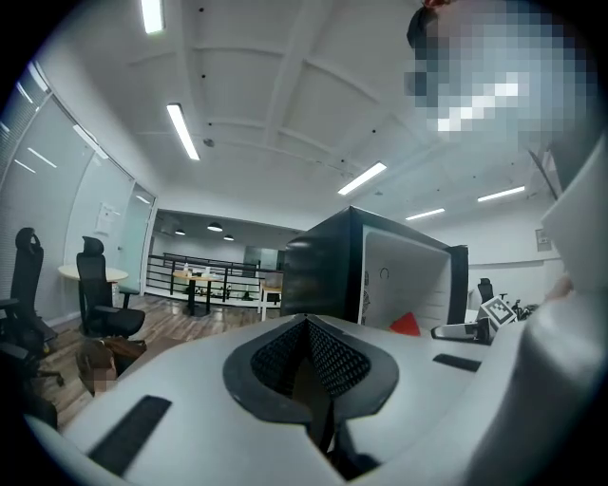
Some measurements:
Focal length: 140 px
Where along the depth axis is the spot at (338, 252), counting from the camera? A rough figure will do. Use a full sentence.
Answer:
From the lens, the spot at (338, 252) is about 0.2 metres away.
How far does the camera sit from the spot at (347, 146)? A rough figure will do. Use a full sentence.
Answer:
From the viewpoint of this photo, the spot at (347, 146) is 2.6 metres away.
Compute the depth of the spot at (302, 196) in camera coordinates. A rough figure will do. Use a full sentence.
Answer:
Measured from the camera, the spot at (302, 196) is 3.9 metres away.
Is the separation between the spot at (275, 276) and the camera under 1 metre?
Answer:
nope
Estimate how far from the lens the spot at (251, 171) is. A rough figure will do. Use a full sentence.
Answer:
In camera coordinates, the spot at (251, 171) has a depth of 3.4 metres.
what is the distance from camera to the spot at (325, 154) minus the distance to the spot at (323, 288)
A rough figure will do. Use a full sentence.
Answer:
Relative to the spot at (323, 288), the spot at (325, 154) is further back by 2.7 metres.
